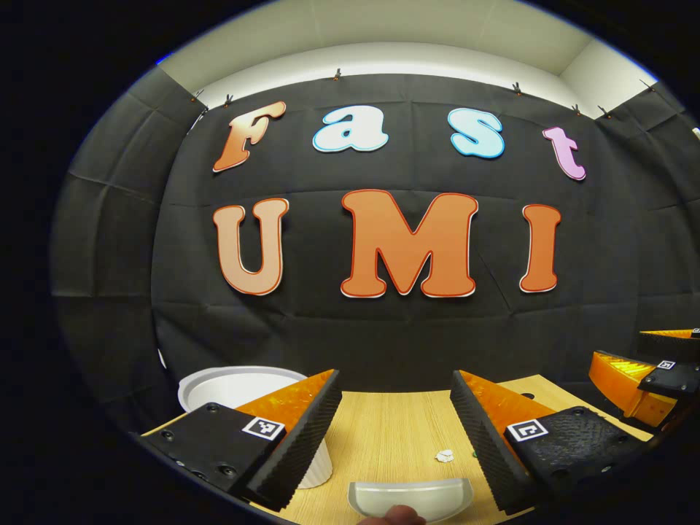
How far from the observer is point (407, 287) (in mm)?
608

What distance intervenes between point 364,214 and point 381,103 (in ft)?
1.55

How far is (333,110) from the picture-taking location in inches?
25.89

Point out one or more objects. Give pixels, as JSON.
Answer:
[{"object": "wooden desktop", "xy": [382, 437]}, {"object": "dustpan", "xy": [410, 498]}, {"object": "white bin", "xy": [222, 385]}]

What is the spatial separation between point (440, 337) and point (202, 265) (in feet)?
2.88

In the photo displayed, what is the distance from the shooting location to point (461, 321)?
60.2cm

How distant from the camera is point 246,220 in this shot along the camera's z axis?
0.70 metres

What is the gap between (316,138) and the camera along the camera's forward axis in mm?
664

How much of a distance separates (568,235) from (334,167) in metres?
0.81

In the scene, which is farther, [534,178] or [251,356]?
[251,356]

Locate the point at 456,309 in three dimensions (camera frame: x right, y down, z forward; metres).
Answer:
(0.301, 0.154, 0.601)

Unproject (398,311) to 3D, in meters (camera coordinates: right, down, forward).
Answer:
(0.133, 0.157, 0.628)

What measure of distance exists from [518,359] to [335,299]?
66.4 cm

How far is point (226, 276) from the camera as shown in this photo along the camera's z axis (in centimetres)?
72.9

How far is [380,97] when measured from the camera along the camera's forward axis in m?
0.62

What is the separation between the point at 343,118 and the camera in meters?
0.65
